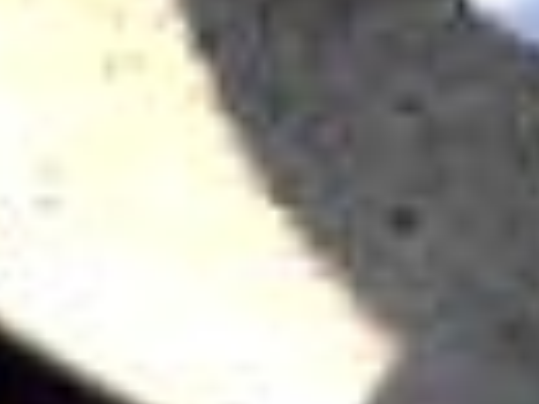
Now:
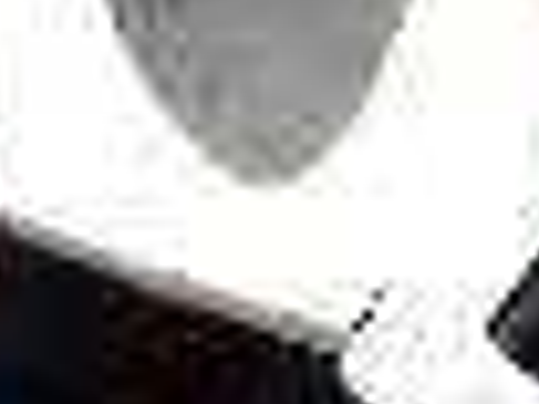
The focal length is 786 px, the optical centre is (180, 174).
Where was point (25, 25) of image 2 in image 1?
[15, 17]
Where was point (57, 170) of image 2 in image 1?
[84, 282]
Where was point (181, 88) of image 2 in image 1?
[330, 183]
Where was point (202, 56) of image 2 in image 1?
[383, 126]
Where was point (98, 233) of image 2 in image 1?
[158, 391]
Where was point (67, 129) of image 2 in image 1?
[100, 218]
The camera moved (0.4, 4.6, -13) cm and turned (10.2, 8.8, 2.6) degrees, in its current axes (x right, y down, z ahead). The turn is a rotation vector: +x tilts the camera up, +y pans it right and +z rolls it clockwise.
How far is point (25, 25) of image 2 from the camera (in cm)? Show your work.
Same point in image 1: (15, 17)
Lens distortion: small
With the camera's turn undone = (15, 17) rotated by (-10.2, -8.8, -2.6) degrees = (-116, 166)
Shift in x = -116 - 25 = -141 px
Pixels from centre = -116 - 180 = -296 px
Depth = (focal length · move right - pixels from centre · move ahead) / shift = (786 · 0.4 - (-296) · (-13)) / (-141) = (314.4 - 3848) / (-141) = -3533.6 / (-141) = 25.1 cm
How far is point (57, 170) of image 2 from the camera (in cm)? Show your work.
Same point in image 1: (84, 282)
Lens distortion: small
With the camera's turn undone = (84, 282) rotated by (-10.2, -8.8, -2.6) degrees = (-40, 443)
Shift in y = 443 - 170 = 273 px
Pixels from centre = 443 - 174 = 269 px
Depth = (focal length · move down - pixels from centre · move ahead) / shift = (786 · 4.6 - 269 · (-13)) / 273 = (3615.6 - (-3497)) / 273 = 7112.6 / 273 = 26.1 cm
